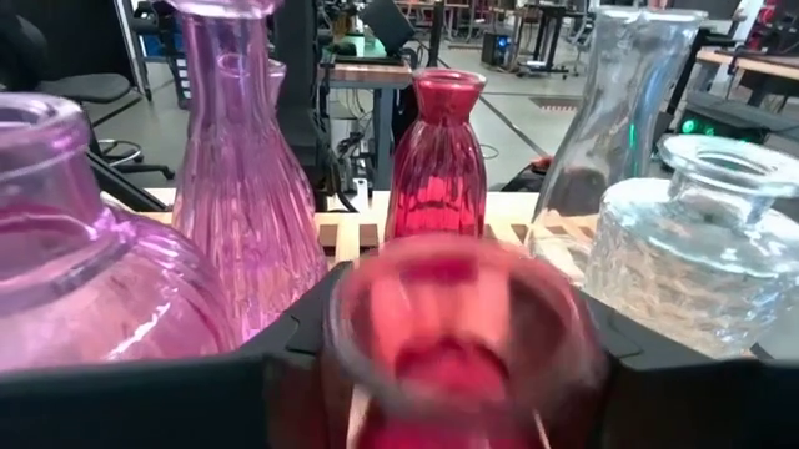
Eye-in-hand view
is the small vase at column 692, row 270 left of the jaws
no

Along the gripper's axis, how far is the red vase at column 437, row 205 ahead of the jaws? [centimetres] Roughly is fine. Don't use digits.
ten centimetres

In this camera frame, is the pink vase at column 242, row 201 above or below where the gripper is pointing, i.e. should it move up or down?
up

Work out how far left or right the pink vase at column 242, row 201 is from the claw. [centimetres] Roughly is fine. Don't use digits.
six centimetres left

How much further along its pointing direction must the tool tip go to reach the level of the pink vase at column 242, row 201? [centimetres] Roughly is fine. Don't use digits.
three centimetres

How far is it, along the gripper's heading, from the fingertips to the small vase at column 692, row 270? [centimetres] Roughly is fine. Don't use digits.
four centimetres

